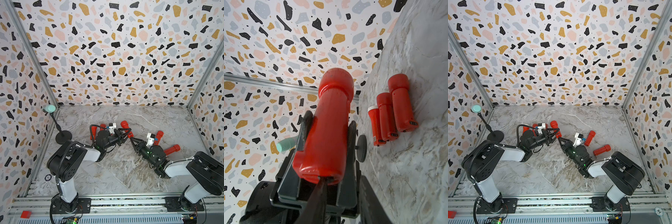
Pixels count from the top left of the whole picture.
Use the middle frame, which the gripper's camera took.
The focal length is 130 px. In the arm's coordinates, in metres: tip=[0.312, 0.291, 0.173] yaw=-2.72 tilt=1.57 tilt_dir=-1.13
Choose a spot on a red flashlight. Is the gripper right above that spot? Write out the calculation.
Red flashlight: pixel (328, 147)
Where the gripper would land: (343, 182)
Error right in the picture ≈ 0.022 m, ignoring height (the point only appears left of the landing spot because of the viewpoint)
Error up in the picture ≈ 0.010 m
Picture right, in the arm's axes = (cos(yaw), sin(yaw)) = (cos(-2.72), sin(-2.72)) = (-0.912, -0.409)
Picture up, in the arm's axes = (-sin(yaw), cos(yaw)) = (0.409, -0.912)
Move = error right × picture right + error up × picture up = 0.022 × (-0.912, -0.409) + 0.010 × (0.409, -0.912) = (-0.016, -0.018) m
New position = tip + move = (0.312, 0.291) + (-0.016, -0.018) = (0.296, 0.273) m
Distance to move = √((-0.016)² + (-0.018)²) = 0.024 m
Lined up (within 0.02 m)? 0.024 ≥ 0.02, so no
